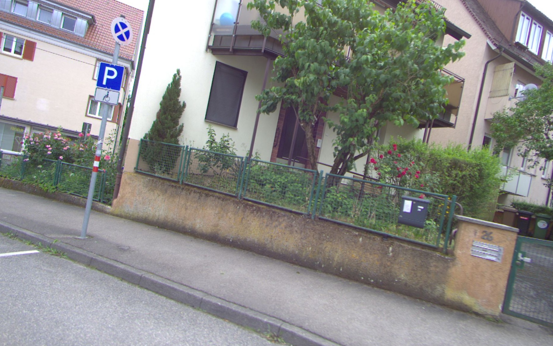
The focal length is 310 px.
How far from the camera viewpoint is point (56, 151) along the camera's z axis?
9135 mm

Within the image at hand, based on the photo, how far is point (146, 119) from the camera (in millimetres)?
7313

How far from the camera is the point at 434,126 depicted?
1021 cm

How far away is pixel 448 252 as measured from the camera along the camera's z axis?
4316 millimetres

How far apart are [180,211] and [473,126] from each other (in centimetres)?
1423

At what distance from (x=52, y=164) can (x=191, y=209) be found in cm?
581

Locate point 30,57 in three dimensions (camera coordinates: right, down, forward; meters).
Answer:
(-18.30, -8.24, 23.48)

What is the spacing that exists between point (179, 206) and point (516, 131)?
13.8m

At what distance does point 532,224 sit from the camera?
12118 mm

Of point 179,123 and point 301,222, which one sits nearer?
point 301,222

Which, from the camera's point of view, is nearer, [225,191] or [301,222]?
[301,222]

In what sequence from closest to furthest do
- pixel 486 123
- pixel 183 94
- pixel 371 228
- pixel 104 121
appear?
1. pixel 371 228
2. pixel 183 94
3. pixel 486 123
4. pixel 104 121

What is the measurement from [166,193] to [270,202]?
7.52 ft

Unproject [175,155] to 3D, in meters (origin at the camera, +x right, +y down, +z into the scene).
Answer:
(-2.33, -0.38, 7.20)

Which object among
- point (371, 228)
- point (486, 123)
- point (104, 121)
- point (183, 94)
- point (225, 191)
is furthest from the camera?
point (104, 121)

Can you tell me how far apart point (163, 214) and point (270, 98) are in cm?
323

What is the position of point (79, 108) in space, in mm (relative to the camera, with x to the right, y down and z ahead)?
(-15689, -4945, 24978)

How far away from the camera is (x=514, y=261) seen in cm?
396

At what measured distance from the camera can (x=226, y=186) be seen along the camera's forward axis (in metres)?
6.49

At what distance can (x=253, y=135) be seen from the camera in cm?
844

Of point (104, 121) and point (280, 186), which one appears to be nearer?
point (280, 186)

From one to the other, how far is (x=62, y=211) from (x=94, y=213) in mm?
697

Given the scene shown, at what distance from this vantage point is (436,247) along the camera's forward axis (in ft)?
14.5
